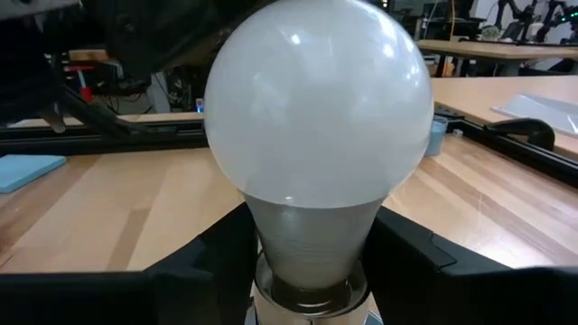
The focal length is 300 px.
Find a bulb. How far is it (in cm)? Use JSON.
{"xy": [320, 104], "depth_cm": 5.3}
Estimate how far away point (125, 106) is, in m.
1.926
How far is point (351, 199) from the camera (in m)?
0.058
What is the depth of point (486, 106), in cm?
58.7
